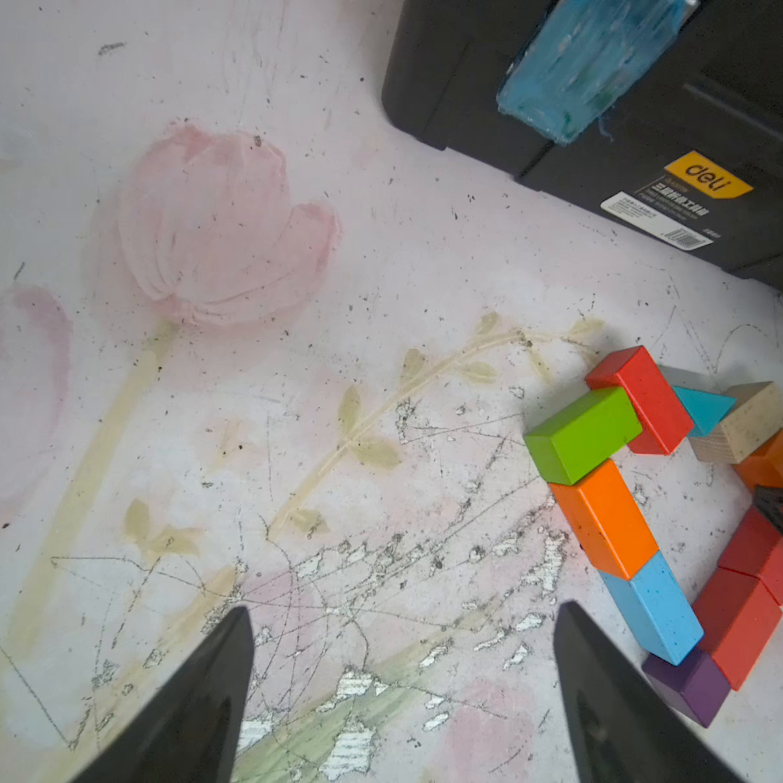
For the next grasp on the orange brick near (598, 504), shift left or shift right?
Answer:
right
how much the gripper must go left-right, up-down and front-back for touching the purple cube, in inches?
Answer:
right: 6.5, down: 6.9, forward: 3.5
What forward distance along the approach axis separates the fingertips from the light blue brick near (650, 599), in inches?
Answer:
4.4
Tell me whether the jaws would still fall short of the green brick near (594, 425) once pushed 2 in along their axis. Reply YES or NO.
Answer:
YES
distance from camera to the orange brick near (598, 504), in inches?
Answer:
9.9
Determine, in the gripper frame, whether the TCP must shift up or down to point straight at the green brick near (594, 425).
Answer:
down
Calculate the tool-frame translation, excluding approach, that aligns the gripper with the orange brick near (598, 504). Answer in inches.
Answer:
right: 4.4, down: 3.3
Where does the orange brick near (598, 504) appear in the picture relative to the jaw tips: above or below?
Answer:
above
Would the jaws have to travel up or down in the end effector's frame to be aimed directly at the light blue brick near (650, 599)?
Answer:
down
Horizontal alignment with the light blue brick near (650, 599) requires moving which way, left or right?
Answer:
right
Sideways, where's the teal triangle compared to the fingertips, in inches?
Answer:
right: 7.7
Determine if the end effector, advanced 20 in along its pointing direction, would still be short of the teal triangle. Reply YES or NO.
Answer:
NO
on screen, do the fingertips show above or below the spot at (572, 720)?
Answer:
above
